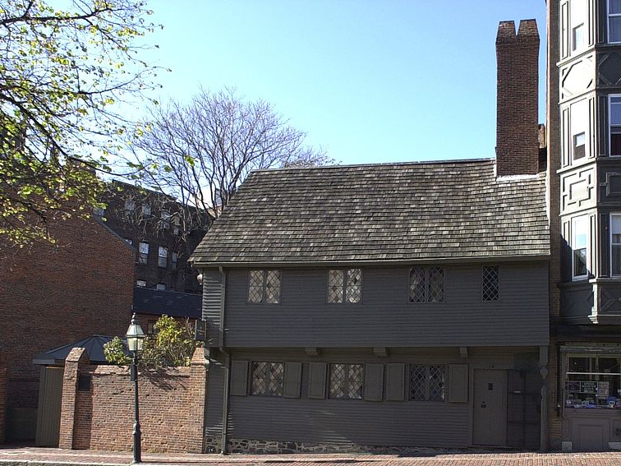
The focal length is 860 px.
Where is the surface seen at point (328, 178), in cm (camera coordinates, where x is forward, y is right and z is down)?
(2456, 50, -154)

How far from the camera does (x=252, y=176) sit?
2545 cm

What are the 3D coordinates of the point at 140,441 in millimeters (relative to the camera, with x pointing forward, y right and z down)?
(21016, -4145, 5074)

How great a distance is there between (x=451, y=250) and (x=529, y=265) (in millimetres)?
1884

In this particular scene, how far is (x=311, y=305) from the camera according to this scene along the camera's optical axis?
22.2 metres

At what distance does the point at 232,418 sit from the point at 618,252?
34.4 feet

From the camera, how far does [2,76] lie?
1455cm

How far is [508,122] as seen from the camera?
2277 centimetres

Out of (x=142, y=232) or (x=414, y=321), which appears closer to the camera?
(x=414, y=321)

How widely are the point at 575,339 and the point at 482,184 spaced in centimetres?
486

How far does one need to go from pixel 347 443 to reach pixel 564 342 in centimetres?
590

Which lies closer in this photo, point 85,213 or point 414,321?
point 85,213

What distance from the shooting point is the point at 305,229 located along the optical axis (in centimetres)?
2300

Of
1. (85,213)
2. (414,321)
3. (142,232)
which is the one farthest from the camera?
(142,232)

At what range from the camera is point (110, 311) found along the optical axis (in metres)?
34.1

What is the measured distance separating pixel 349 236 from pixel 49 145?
9.54 meters

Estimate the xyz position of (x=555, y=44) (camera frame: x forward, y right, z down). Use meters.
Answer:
(21.64, 6.14, -4.71)

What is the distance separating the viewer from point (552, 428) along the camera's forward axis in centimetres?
2030

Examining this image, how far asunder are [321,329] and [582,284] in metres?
6.45

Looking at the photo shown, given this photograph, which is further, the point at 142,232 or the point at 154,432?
the point at 142,232

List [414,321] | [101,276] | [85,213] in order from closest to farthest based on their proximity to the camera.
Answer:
[85,213], [414,321], [101,276]

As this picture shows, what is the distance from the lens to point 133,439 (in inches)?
850

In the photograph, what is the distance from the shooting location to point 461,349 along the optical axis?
20.8 m
